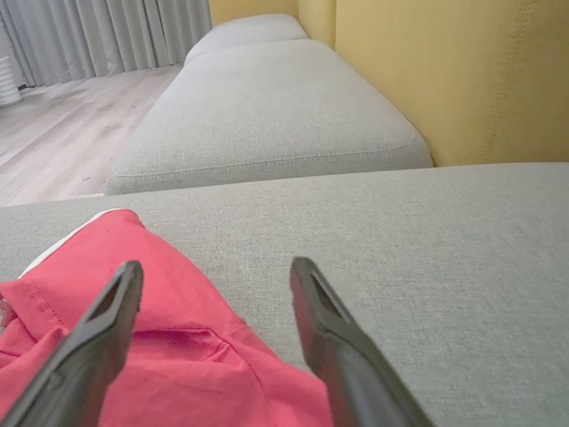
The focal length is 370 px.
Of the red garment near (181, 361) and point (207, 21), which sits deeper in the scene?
Between the red garment near (181, 361) and point (207, 21), the more distant from the lens is point (207, 21).
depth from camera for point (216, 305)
From the lens, point (216, 305) is about 214 millimeters away.
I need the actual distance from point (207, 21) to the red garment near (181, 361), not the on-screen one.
The vector from point (207, 21) to the red garment near (181, 361) has a length of 3739 millimeters.
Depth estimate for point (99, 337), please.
Point (99, 337) sits 73 millimeters from the camera.
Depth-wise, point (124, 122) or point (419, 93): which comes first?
Weighing point (124, 122) against point (419, 93) for camera distance, the nearer is point (419, 93).
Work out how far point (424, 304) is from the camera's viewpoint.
The distance between the camera and point (424, 304) comes out to 260 millimeters.
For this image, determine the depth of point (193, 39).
Point (193, 39) lies at roughly 3425 millimeters from the camera.
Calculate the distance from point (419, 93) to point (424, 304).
Point (419, 93) and point (424, 304) are 556 millimeters apart.
